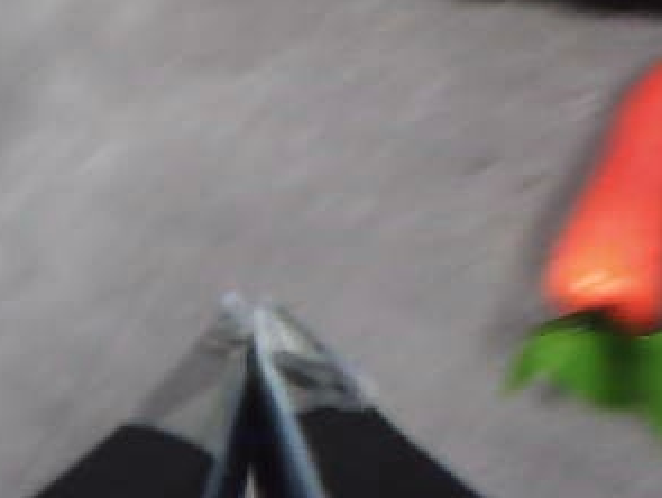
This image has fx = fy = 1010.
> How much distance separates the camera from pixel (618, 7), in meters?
About 0.472 m from the camera.
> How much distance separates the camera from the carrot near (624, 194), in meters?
About 0.388 m from the camera.
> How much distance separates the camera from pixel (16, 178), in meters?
About 0.516 m from the camera.
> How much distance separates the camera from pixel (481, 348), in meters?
About 0.406 m from the camera.
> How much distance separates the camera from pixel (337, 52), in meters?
About 0.505 m from the camera.
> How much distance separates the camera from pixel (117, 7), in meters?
About 0.568 m from the camera.
